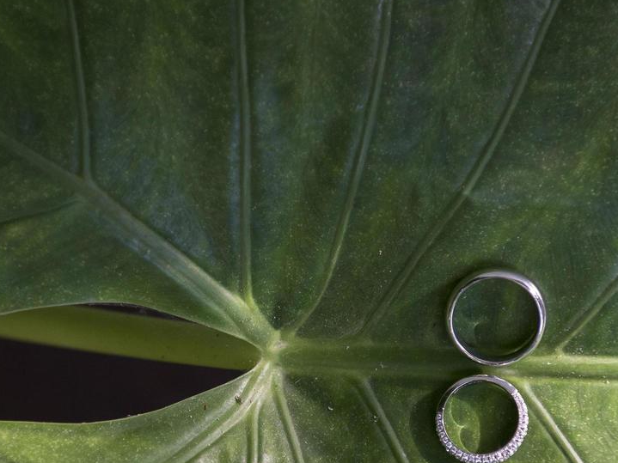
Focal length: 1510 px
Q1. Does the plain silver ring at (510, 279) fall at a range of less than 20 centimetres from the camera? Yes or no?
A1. no

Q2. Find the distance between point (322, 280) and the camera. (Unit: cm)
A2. 32.3 centimetres

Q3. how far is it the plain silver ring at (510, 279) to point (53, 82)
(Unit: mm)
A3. 101 millimetres

